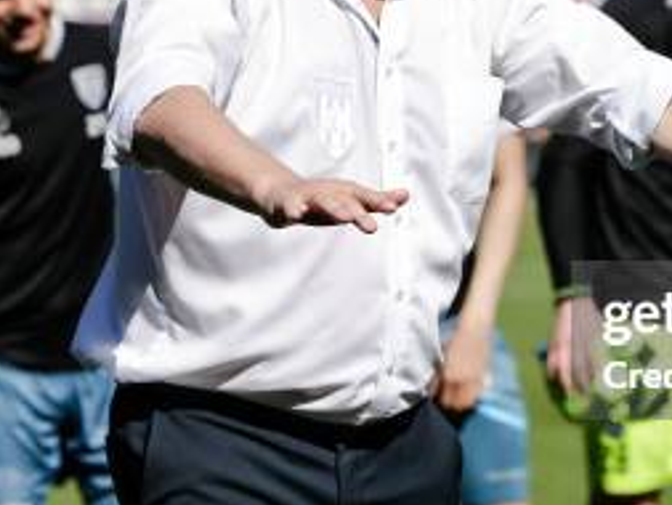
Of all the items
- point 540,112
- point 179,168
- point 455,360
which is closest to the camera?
point 179,168

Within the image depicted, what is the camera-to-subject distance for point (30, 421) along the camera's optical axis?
45.5ft

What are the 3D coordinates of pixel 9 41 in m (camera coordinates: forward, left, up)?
(13.88, 0.81, 0.52)

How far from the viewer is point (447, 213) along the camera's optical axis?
341 inches

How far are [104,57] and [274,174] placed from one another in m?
6.97

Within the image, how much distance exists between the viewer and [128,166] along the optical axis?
827 cm

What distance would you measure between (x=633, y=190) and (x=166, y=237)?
553cm

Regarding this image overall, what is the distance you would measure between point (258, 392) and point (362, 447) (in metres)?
0.27

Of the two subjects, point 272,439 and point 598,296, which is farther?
point 598,296

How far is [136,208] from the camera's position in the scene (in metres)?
8.54

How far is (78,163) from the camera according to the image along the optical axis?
13.9m

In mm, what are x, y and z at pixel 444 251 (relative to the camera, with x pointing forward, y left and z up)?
(8656, -169, 2)

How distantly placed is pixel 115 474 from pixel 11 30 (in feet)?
17.2

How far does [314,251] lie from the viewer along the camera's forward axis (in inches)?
330

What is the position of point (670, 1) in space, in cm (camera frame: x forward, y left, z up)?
(1403, -84, 63)

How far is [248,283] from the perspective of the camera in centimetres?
836

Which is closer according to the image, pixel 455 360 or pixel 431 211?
pixel 431 211

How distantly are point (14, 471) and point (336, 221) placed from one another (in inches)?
273

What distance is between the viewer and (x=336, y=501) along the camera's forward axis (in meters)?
8.52

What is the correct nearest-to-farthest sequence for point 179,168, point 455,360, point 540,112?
1. point 179,168
2. point 540,112
3. point 455,360

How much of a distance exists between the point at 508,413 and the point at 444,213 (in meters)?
5.67

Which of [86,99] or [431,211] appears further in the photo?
[86,99]

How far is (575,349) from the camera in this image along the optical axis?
42.1 feet
